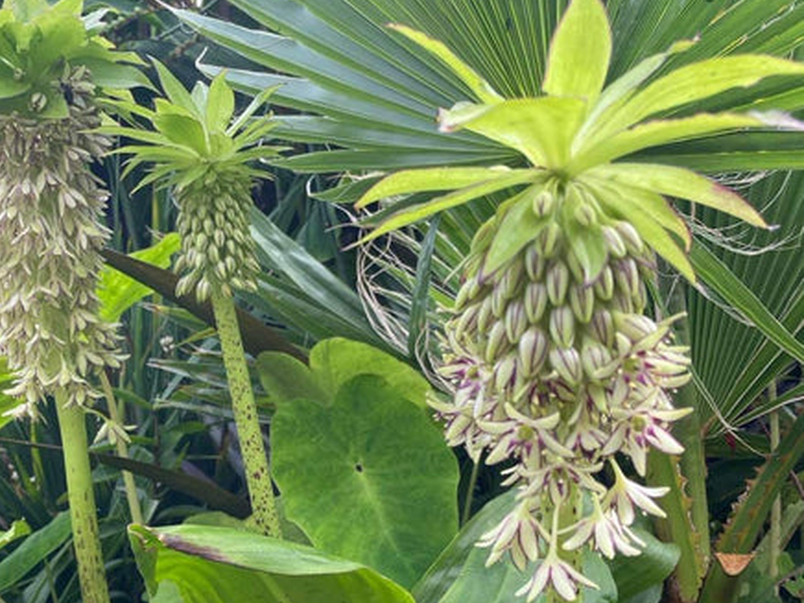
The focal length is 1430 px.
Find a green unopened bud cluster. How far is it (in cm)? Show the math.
Position in the image: (563, 382)
Edge pixels: (555, 183), (567, 596)
Apparent span = √((567 − 555)² + (596 − 183)²) = 413 px
Actual span ≈ 13.5 cm
Distance = focal length × actual span / apparent span = 1430 × 13.5 / 413 = 46.7 cm
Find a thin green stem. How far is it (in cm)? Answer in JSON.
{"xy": [91, 557], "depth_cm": 75.1}
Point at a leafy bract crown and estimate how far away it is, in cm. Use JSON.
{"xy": [15, 58], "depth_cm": 67.8}
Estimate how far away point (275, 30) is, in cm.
69.8
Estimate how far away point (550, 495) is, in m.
0.474
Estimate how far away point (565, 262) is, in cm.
45.2
